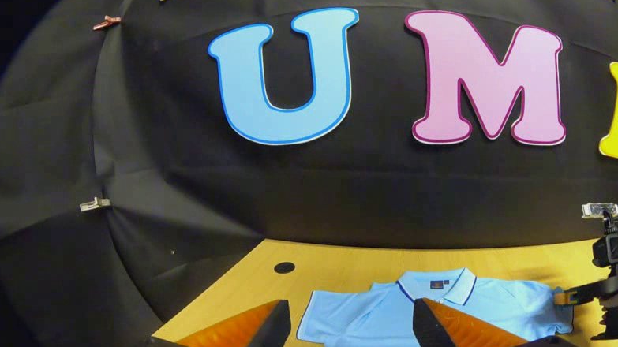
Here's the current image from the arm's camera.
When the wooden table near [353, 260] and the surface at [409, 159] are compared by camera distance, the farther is the wooden table near [353, 260].
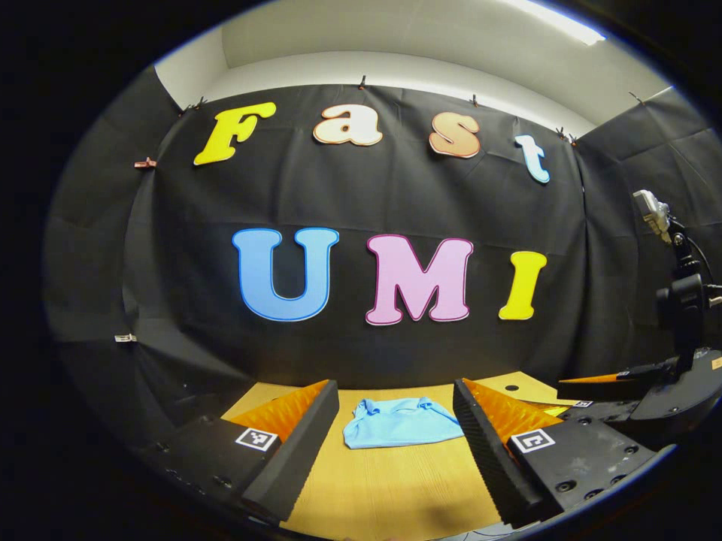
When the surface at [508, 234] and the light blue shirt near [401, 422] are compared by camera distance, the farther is the surface at [508, 234].
